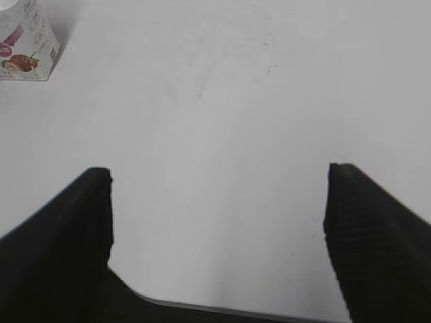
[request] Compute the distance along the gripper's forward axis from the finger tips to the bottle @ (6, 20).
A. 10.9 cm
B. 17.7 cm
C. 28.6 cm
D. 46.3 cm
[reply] C.
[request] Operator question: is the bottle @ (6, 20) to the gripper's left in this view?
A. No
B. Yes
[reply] B.
